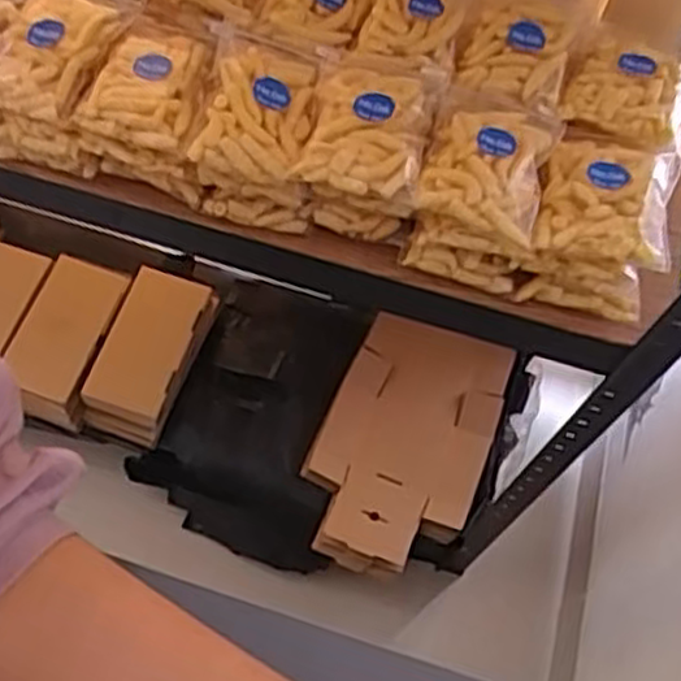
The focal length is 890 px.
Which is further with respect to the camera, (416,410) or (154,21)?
(416,410)

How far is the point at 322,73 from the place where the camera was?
68.9 centimetres

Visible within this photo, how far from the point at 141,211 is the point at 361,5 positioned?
0.826ft

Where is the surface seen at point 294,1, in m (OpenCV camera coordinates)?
(-0.038, -0.277, 0.727)

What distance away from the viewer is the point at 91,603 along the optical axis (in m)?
0.307

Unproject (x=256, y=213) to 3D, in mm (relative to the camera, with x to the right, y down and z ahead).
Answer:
(-66, -100, 696)

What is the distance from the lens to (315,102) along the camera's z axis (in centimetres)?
67.2

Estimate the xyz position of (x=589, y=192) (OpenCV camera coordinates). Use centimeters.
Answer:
(17.6, -10.5, 65.5)

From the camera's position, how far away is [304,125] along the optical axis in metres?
0.675

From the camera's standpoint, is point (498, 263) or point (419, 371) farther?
point (419, 371)

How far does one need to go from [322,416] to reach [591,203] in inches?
25.50

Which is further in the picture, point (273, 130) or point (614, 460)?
point (614, 460)

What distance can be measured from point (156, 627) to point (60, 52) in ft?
1.611

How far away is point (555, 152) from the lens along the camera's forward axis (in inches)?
27.15

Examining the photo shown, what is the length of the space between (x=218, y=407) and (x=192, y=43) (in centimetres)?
61.3

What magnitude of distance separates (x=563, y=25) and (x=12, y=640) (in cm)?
65.6

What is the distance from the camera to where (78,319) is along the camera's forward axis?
45.98 inches

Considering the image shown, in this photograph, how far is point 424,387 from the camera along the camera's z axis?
125.6cm

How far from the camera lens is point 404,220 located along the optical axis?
2.257 ft

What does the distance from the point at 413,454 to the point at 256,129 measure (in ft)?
2.191

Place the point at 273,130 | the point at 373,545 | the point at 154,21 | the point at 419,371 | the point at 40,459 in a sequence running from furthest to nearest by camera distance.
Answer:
the point at 419,371, the point at 373,545, the point at 154,21, the point at 273,130, the point at 40,459

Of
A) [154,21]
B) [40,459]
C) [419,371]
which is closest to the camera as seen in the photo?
[40,459]

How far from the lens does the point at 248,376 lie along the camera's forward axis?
1.251 meters
